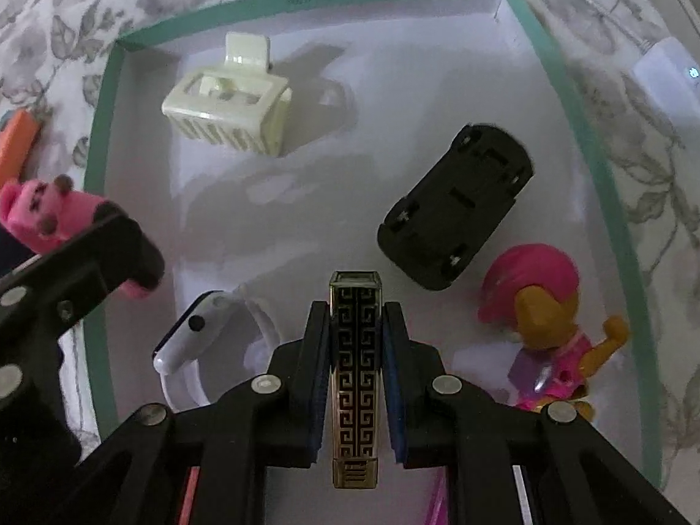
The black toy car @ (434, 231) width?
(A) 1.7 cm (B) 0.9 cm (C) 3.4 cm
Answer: C
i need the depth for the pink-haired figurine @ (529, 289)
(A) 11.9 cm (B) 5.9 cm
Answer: A
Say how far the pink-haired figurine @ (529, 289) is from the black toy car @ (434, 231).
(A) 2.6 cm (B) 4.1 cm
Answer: B
